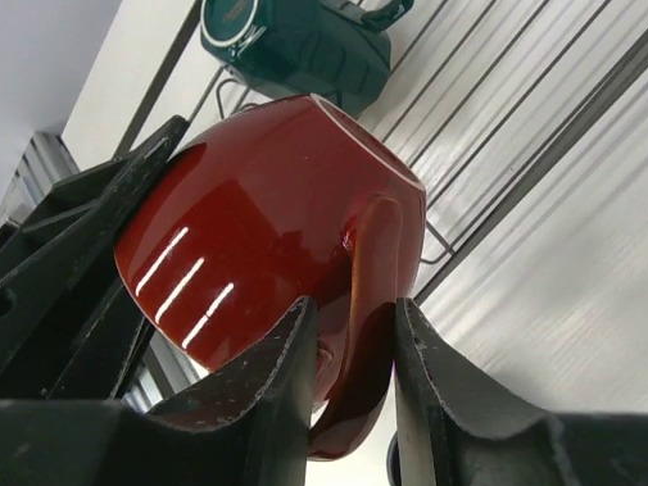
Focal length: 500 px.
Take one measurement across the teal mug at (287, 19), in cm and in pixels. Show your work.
Real size ≈ 12.6 cm
Endpoints: (203, 1), (388, 41)
Size in the image = √((388 − 203)² + (41 − 1)²) = 189 px
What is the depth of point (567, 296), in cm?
30.6
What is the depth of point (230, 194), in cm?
15.1
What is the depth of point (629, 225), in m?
0.289
